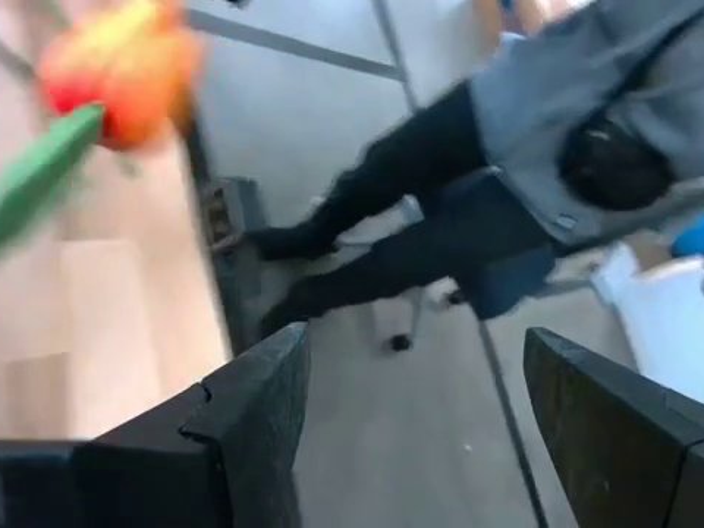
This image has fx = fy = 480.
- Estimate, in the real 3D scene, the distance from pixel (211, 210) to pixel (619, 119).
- 50.2 cm
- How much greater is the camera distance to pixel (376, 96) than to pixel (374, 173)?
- 101.0 cm
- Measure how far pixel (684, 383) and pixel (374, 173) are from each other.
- 279.5 cm
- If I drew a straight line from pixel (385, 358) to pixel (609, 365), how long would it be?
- 154.2 cm
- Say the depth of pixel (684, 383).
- 274.9 cm
